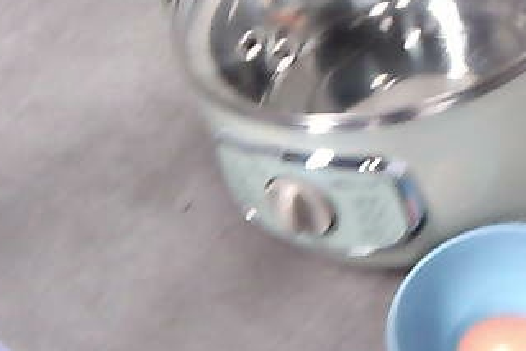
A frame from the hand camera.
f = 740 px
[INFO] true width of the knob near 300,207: 3 centimetres
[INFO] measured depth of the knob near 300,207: 38 centimetres
